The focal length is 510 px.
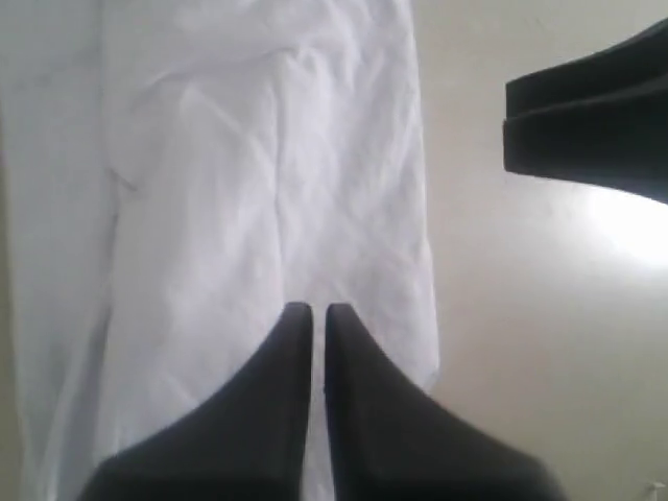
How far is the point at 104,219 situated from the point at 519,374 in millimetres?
300

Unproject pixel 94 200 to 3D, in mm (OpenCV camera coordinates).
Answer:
(-115, -13, 252)

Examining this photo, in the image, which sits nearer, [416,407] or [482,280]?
[416,407]

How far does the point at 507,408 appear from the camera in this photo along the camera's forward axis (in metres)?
0.37

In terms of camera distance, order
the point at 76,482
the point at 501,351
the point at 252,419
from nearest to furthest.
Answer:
1. the point at 252,419
2. the point at 76,482
3. the point at 501,351

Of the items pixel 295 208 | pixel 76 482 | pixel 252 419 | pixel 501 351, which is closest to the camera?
pixel 252 419

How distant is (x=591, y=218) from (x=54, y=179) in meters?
0.42

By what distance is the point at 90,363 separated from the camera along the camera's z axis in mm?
235

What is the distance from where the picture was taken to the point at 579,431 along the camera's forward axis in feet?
1.32

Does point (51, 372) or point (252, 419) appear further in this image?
point (51, 372)

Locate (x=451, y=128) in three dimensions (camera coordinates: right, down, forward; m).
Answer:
(0.089, -0.074, 0.385)

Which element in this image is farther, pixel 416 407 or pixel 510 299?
pixel 510 299

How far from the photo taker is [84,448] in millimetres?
229

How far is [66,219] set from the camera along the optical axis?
0.25m

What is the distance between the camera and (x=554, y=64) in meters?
0.46

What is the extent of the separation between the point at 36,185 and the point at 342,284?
0.17 meters

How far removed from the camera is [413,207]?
350 millimetres

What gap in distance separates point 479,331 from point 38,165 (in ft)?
0.96

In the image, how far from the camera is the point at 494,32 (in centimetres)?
42.7

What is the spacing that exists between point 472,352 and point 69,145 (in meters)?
0.28

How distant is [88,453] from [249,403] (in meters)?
0.19

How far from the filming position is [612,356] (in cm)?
44.2

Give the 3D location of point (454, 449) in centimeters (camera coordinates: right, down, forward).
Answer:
(1.5, 2.8, 6.5)
